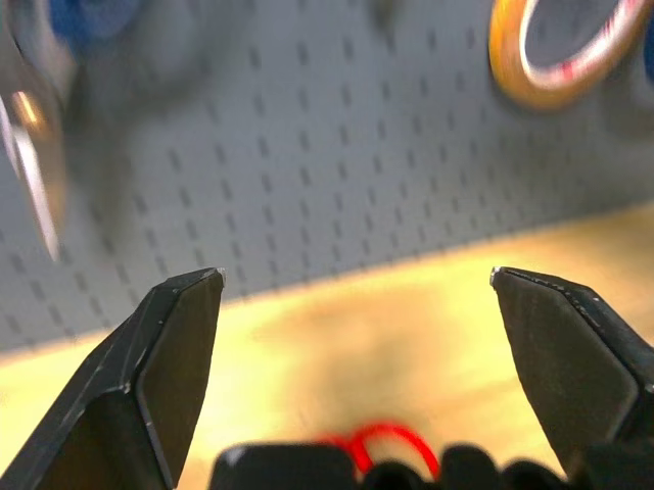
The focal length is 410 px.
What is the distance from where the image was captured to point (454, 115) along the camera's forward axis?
265 millimetres

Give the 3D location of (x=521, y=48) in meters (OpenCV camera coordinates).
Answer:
(0.118, -0.121, 0.243)

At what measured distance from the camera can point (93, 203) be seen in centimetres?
22.3

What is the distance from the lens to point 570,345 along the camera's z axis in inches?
2.95

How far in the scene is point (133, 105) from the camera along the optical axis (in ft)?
0.648

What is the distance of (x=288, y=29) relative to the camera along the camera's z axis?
0.204 meters

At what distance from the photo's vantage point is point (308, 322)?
1.003ft

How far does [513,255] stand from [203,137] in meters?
0.278

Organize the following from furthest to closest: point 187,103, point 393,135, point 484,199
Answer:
point 484,199 > point 393,135 > point 187,103

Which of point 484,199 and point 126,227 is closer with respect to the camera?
point 126,227

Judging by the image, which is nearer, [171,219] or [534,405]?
[534,405]

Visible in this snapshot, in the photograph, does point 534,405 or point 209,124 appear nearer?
point 534,405

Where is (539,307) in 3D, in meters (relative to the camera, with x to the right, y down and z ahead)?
(0.046, 0.013, 0.087)

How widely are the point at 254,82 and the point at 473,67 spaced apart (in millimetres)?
136

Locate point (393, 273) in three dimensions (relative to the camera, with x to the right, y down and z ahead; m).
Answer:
(0.056, 0.022, 0.343)

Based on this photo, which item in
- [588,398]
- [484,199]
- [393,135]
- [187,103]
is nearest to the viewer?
[588,398]

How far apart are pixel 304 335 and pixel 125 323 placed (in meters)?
0.232

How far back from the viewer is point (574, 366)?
7.4 cm

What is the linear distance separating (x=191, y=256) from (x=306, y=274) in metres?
0.090

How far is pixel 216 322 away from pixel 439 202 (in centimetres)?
24.9

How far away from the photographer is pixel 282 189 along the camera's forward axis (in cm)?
25.9

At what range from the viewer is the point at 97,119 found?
0.194m

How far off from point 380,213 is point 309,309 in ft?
0.302
